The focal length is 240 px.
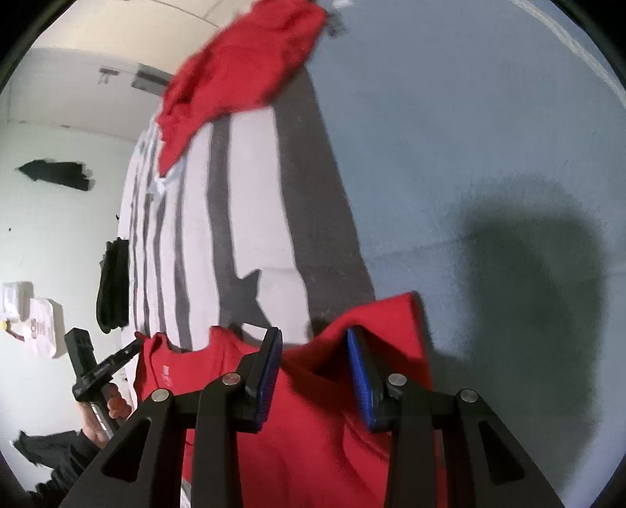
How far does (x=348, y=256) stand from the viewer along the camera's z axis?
12.1cm

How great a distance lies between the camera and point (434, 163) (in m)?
0.10

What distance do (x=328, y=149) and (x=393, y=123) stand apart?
0.04 m

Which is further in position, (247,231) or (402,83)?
(247,231)

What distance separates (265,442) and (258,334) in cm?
8.0

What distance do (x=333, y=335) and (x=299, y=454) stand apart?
0.09 meters

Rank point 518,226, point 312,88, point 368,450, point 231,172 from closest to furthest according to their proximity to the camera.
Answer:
point 518,226 → point 368,450 → point 312,88 → point 231,172

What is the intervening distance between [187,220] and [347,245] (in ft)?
0.69

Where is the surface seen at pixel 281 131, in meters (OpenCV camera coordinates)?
(-0.024, -0.105, 0.160)

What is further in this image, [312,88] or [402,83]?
[312,88]

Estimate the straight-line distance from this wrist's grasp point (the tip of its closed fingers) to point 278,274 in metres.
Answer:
0.05

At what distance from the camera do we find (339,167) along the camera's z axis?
0.420 feet

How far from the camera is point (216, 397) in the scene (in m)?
0.07

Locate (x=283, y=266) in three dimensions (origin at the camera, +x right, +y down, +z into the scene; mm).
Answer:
(-19, -3, 148)

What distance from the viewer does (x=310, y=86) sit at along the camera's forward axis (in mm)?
147

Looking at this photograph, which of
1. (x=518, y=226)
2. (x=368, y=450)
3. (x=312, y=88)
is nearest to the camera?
(x=518, y=226)

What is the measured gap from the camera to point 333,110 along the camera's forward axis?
0.13 m

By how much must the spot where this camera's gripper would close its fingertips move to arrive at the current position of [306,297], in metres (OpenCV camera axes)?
(-0.005, -0.022, 0.006)

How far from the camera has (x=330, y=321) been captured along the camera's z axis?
0.409ft

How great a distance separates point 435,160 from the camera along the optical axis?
0.10 m

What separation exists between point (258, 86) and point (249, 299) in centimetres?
19.1

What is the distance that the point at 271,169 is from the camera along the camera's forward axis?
162 millimetres

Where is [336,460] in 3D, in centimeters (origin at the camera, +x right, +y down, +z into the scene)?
(1.3, 10.6, 10.4)

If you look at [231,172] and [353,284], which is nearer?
[353,284]

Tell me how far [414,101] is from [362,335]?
0.13 meters

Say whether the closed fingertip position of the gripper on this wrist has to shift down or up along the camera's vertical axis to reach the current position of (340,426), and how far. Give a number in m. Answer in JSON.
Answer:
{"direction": "down", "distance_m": 0.048}

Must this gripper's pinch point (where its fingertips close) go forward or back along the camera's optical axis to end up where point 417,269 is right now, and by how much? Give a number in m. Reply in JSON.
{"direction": "back", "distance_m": 0.030}
